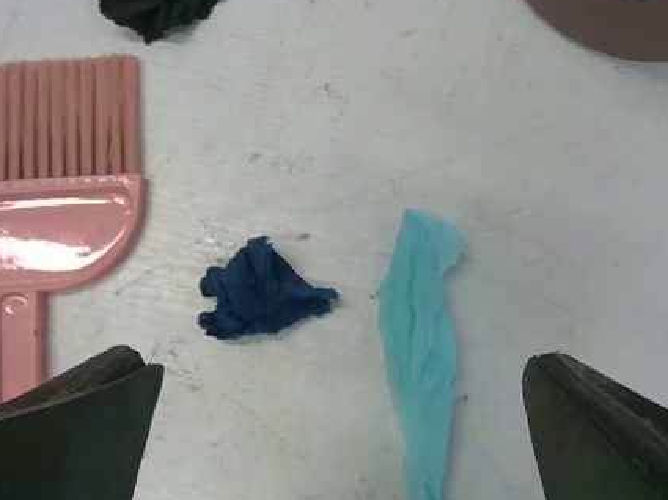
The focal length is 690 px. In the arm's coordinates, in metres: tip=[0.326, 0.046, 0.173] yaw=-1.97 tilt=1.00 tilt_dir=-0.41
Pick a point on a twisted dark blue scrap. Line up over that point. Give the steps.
Twisted dark blue scrap: at (264, 296)
Spot straight below the gripper: (337, 366)
Error right in the image ≈ -0.033 m
Error up in the image ≈ 0.031 m
Image right, in the arm's axes = (cos(yaw), sin(yaw)) = (cos(-1.97), sin(-1.97)) = (-0.389, -0.921)
Image up, in the arm's axes = (-sin(yaw), cos(yaw)) = (0.921, -0.389)
Move = error right * image right + error up * image up = -0.033 * (-0.389, -0.921) + 0.031 * (0.921, -0.389) = (0.041, 0.018) m
Target = tip + move = (0.326, 0.046) + (0.041, 0.018) = (0.367, 0.064) m
Length of the move = sqrt(0.041^2 + 0.018^2) = 0.045 m
Lined up to begin with (within 0.02 m)? 0.045 >= 0.02, so no
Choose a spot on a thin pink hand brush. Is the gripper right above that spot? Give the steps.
Thin pink hand brush: at (10, 205)
Spot straight below the gripper: (337, 366)
Error right in the image ≈ -0.156 m
Error up in the image ≈ 0.075 m
Image right, in the arm's axes = (cos(yaw), sin(yaw)) = (cos(-1.97), sin(-1.97)) = (-0.389, -0.921)
Image up, in the arm's axes = (-sin(yaw), cos(yaw)) = (0.921, -0.389)
Move = error right * image right + error up * image up = -0.156 * (-0.389, -0.921) + 0.075 * (0.921, -0.389) = (0.130, 0.115) m
Target = tip + move = (0.326, 0.046) + (0.130, 0.115) = (0.456, 0.161) m
Length of the move = sqrt(0.130^2 + 0.115^2) = 0.174 m
Lined up (within 0.02 m)? 0.174 >= 0.02, so no
